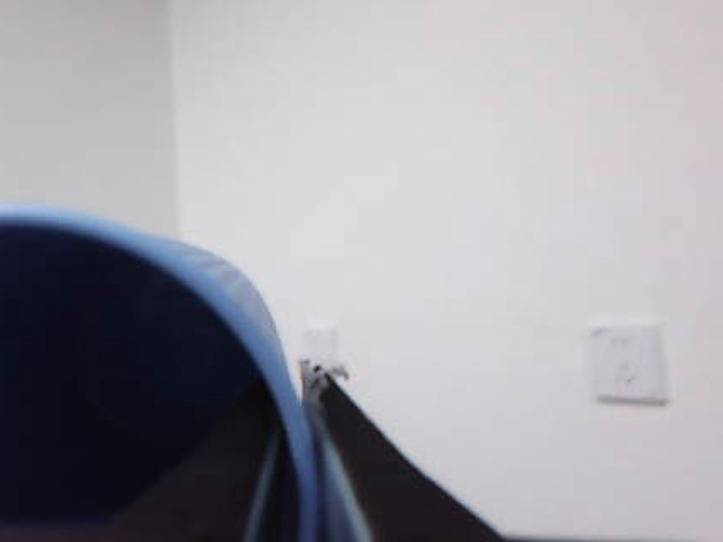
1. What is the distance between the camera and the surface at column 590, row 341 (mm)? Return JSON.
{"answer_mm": 936}
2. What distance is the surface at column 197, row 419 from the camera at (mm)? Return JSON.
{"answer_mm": 199}
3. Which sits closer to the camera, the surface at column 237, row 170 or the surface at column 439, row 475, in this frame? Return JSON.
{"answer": "surface at column 439, row 475"}
